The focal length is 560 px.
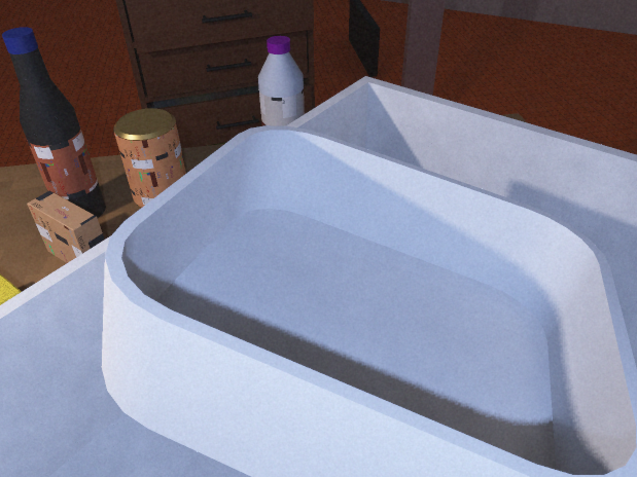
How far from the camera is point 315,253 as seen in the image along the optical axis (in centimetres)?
43.5

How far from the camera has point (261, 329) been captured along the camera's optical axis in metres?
0.352

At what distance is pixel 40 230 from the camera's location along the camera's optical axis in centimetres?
63.0

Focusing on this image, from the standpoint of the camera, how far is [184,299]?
357 mm

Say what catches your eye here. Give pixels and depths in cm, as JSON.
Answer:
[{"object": "bottle", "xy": [280, 84], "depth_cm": 72.8}, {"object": "bin", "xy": [388, 325], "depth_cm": 38.5}, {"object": "can", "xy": [149, 152], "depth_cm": 65.4}]

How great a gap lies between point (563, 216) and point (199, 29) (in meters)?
1.177

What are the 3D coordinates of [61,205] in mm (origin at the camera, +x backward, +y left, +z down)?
(-604, 283, -37)

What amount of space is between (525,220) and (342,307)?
154 mm

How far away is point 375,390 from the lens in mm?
333

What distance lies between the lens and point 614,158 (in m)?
0.484

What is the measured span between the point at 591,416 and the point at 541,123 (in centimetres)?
202.1

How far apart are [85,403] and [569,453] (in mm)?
350

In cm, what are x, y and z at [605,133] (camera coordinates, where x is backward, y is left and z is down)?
(-206.9, -103.4, -38.0)

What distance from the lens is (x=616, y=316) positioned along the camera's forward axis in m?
0.326

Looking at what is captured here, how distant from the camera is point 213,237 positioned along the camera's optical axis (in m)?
0.417
